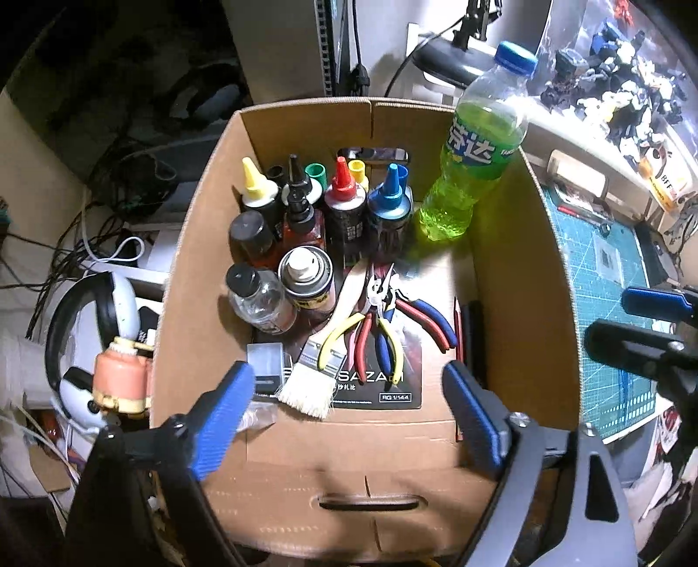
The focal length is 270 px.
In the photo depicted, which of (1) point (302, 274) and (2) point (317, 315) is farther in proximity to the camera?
(2) point (317, 315)

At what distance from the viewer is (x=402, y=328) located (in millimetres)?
276

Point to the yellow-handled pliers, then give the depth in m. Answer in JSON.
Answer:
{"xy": [324, 353], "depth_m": 0.260}

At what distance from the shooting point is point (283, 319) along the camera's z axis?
0.785 feet

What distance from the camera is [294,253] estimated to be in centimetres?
18.7

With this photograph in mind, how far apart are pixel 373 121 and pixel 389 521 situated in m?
0.328

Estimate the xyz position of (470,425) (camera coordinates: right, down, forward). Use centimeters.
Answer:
(4.2, 4.5, 7.7)

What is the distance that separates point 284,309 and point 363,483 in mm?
175

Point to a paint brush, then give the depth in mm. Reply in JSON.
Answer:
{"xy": [311, 387], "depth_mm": 249}

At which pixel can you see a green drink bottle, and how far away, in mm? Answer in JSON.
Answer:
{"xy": [471, 174], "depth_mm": 196}

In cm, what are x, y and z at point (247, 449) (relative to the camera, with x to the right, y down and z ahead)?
(-10.8, 16.9, 23.8)

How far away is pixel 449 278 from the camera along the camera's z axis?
298 mm

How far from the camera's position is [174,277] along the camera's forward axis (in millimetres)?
146

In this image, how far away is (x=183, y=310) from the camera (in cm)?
15.6

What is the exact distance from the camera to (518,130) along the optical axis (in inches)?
5.47

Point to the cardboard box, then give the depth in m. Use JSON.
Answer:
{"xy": [196, 261], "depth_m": 0.172}

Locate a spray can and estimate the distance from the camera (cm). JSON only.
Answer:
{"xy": [305, 279], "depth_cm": 19.3}

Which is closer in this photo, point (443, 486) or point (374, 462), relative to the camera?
point (443, 486)

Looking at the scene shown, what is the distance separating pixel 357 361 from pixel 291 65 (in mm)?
294

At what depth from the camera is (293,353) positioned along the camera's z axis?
26.8cm

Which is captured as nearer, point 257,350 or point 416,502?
point 416,502

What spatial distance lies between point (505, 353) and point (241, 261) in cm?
26.9
